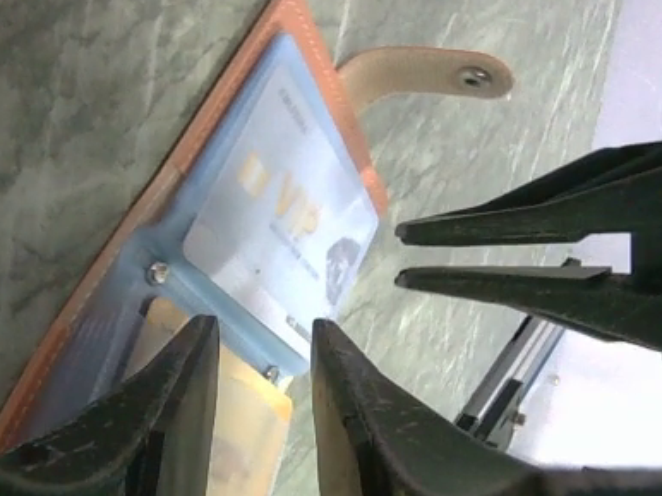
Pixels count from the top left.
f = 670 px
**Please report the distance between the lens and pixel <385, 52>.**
Somewhere near 209 mm.

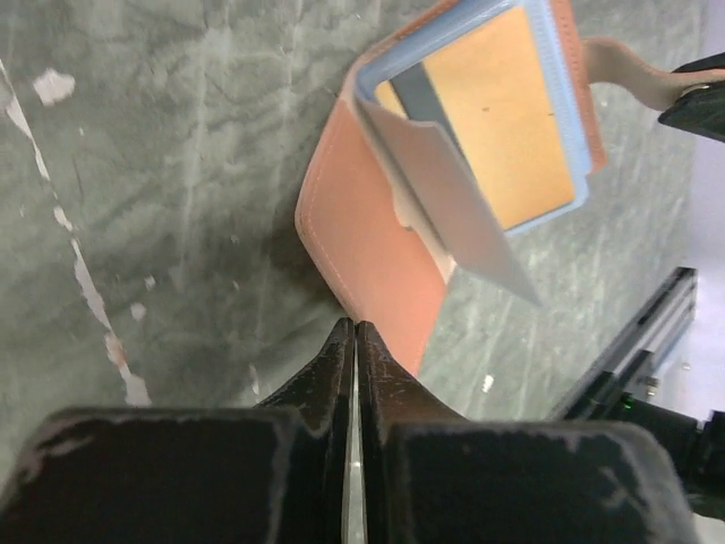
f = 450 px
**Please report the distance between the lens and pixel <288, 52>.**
Somewhere near 145 mm.

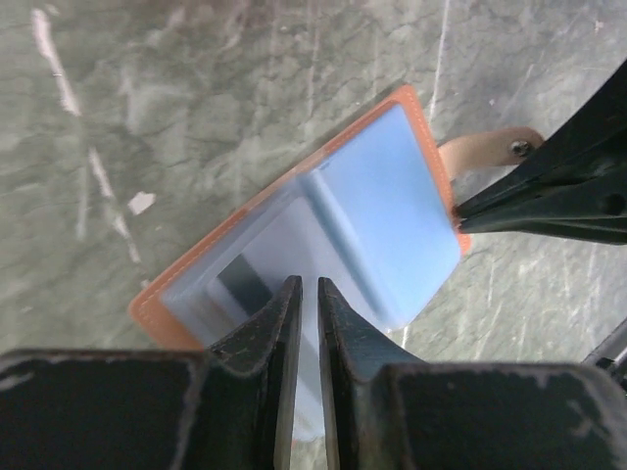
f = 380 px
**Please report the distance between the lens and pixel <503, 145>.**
Somewhere near 192 mm.

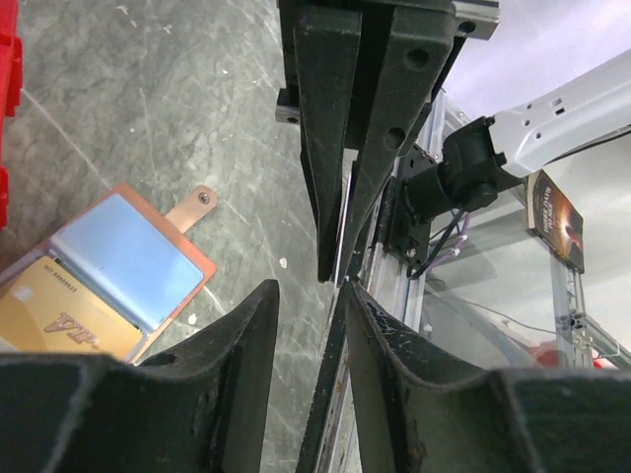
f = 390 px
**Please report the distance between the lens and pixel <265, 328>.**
Somewhere near 105 mm.

